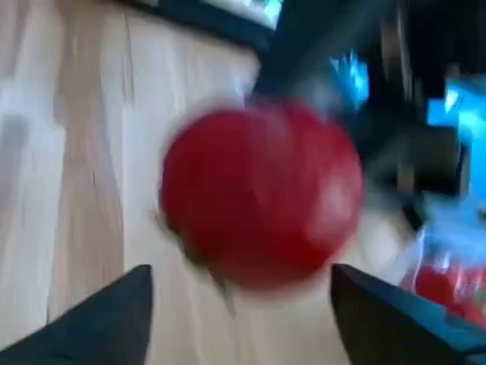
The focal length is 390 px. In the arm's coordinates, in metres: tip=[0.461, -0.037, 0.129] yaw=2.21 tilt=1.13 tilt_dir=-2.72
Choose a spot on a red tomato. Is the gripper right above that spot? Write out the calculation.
Red tomato: at (262, 184)
Where the gripper would land: (249, 281)
Error right in the picture ≈ -0.010 m (as if seen from straight overhead; perspective puts the point's pixel right of the landing spot)
Error up in the picture ≈ 0.012 m
Picture right, in the arm's axes = (cos(yaw), sin(yaw)) = (cos(2.21), sin(2.21)) = (-0.597, 0.803)
Picture up, in the arm's axes = (-sin(yaw), cos(yaw)) = (-0.803, -0.597)
Move = error right × picture right + error up × picture up = -0.010 × (-0.597, 0.803) + 0.012 × (-0.803, -0.597) = (-0.004, -0.015) m
Target = tip + move = (0.461, -0.037) + (-0.004, -0.015) = (0.457, -0.052) m
Distance to move = √((-0.004)² + (-0.015)²) = 0.016 m
Lined up (within 0.02 m)? 0.016 < 0.02, so yes
